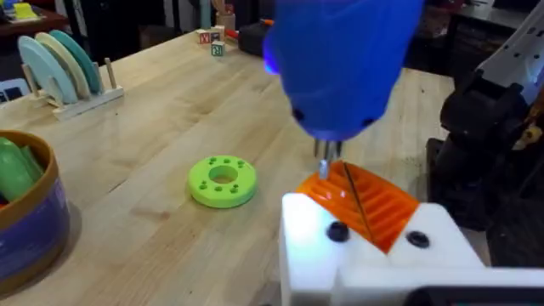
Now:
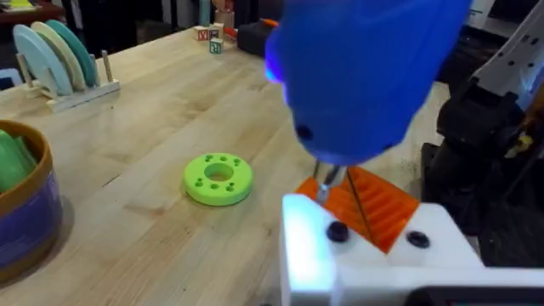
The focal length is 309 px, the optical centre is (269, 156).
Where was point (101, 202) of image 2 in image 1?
[107, 208]
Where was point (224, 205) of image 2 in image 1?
[229, 207]
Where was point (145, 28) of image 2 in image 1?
[149, 33]
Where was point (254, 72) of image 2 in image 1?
[256, 73]
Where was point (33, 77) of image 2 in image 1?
[39, 87]
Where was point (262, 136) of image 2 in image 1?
[265, 137]
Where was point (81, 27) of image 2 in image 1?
[85, 35]
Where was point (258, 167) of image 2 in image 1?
[262, 168]
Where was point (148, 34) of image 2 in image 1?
[151, 39]
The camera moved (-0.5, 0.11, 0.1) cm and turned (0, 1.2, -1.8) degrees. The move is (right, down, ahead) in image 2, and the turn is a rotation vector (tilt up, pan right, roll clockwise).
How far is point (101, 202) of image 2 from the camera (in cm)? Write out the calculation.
In image 1: (107, 208)
Lens distortion: small
With the camera's turn undone = (107, 208) rotated by (0, -1.2, 1.8) degrees = (97, 203)
Shift in x = 97 - 101 = -4 px, too small to triangulate
Depth by eye ≈ 36.2 cm
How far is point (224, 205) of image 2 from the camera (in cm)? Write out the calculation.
In image 1: (229, 207)
Lens distortion: small
With the camera's turn undone = (229, 207) rotated by (0, -1.2, 1.8) degrees = (221, 206)
Shift in x = 221 - 224 = -3 px, too small to triangulate
Depth by eye ≈ 38.3 cm
